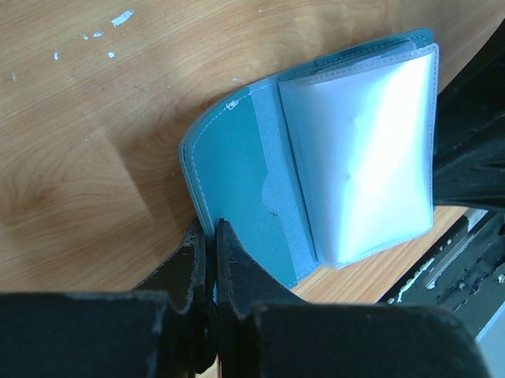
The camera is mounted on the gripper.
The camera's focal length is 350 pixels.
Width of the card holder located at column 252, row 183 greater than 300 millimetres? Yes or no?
no
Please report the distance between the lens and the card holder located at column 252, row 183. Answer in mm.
155 millimetres.
